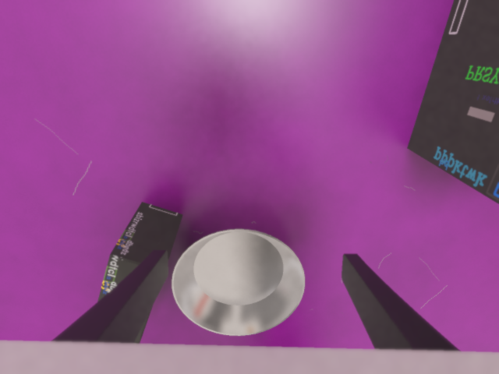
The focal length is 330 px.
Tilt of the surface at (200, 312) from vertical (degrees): 33°
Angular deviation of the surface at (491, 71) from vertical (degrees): 0°
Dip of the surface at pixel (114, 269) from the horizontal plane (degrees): 0°
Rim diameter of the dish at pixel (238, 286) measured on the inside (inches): 3.3 inches
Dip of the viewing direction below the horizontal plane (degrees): 66°
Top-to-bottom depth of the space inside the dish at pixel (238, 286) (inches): 0.6 inches
